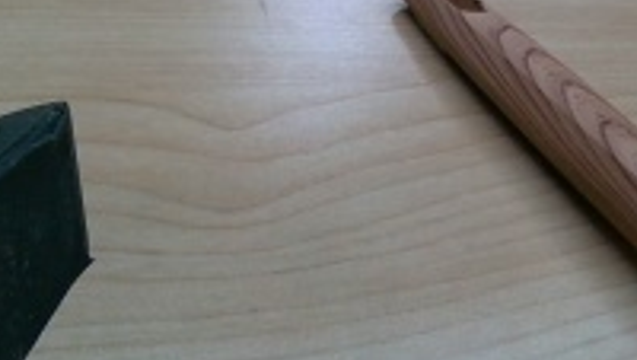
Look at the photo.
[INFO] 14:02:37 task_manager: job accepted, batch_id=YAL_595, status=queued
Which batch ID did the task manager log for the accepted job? The logged batch ID is YAL_595.
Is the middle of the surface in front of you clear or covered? Clear
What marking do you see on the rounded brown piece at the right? Looping, curved wood grain
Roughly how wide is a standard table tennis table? A standard table tennis table is about 1.5 metres wide.
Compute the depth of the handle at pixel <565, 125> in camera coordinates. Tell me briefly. Maybe 16.4 cm.
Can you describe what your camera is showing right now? I'm looking at a pale surface with wavy wood grain lines. A rounded brown wooden piece runs diagonally at the upper right, and a dark, angular shape juts in from the left edge. Most of the surface between them is empty.
